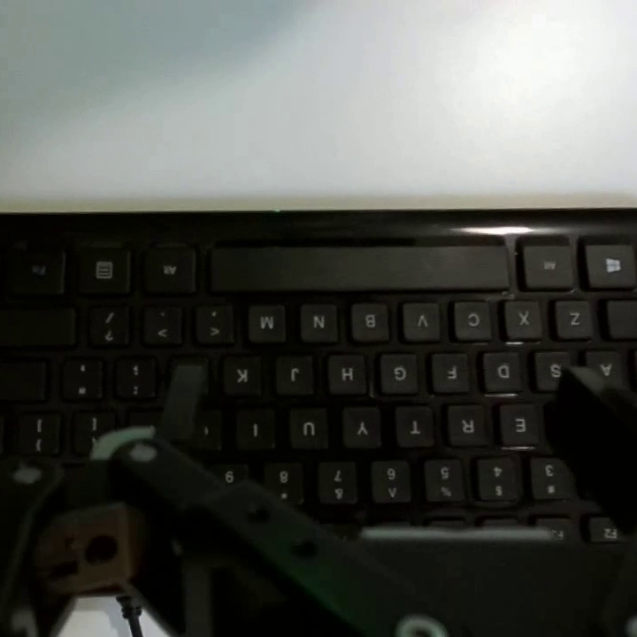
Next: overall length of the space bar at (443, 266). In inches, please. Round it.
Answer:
4
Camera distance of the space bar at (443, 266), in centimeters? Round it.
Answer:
24
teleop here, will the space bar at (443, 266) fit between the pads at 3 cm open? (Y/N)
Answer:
Y
